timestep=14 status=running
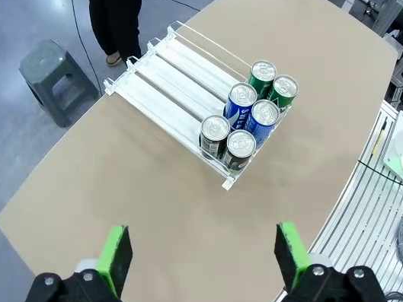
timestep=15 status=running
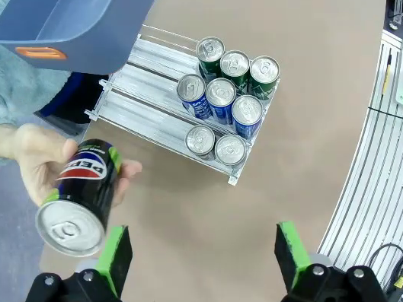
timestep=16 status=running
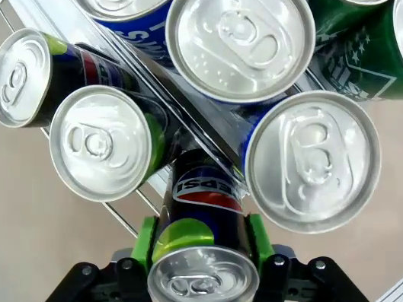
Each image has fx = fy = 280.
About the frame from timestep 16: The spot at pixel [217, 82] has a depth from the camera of 9.1 cm.
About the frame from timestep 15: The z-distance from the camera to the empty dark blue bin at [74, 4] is 40.0 cm.
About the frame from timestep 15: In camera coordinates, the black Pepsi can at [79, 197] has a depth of 17.5 cm.
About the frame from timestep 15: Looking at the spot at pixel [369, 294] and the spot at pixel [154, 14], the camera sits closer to the spot at pixel [369, 294].
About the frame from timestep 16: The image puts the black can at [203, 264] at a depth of 10.1 cm.
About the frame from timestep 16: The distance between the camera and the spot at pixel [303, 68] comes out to 8.4 cm.
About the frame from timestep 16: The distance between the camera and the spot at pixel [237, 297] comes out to 10.8 cm.
